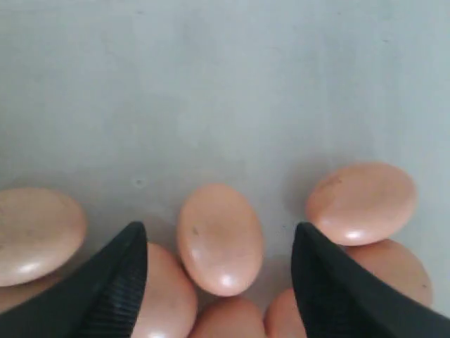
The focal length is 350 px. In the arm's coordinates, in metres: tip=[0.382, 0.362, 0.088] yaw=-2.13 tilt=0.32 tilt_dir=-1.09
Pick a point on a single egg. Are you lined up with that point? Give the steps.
Single egg: pixel (221, 246)
Spot straight below the gripper: (205, 214)
Gap right in the image ≈ 0.008 m
Gap up in the image ≈ -0.014 m
Image right, in the arm's axes = (cos(yaw), sin(yaw)) = (cos(-2.13), sin(-2.13)) = (-0.531, -0.848)
Image up, in the arm's axes = (-sin(yaw), cos(yaw)) = (0.848, -0.531)
Move = gap right × image right + gap up × image up = 0.008 × (-0.531, -0.848) + (-0.014) × (0.848, -0.531) = (-0.016, 0.001) m
Target = tip + move = (0.382, 0.362) + (-0.016, 0.001) = (0.366, 0.363) m
Distance to move = √((-0.016)² + 0.001²) = 0.016 m
Lined up (within 0.02 m)? 0.016 < 0.02, so yes
